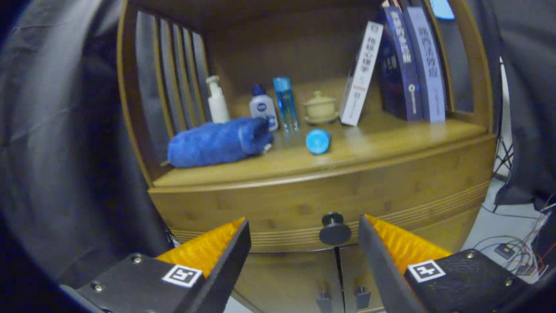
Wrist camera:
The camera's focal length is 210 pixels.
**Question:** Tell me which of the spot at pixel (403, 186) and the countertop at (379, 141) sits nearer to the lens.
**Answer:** the spot at pixel (403, 186)

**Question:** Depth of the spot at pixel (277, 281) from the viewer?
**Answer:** roughly 33.1 centimeters

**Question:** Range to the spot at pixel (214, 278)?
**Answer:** roughly 8.2 centimeters

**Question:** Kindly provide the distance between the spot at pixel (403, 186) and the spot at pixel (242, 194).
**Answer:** roughly 20.6 centimeters

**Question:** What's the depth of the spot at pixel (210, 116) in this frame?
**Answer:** roughly 52.7 centimeters

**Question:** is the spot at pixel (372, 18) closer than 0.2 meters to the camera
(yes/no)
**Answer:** no

